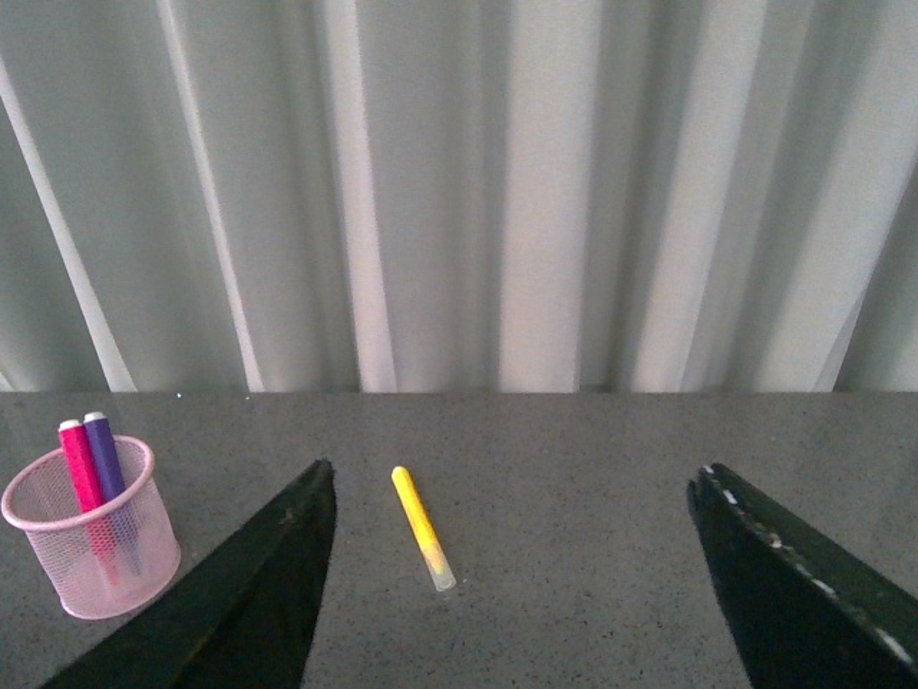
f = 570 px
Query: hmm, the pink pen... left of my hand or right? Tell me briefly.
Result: That's left.
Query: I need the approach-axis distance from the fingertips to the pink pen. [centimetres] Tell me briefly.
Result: The pink pen: 23.8 centimetres.
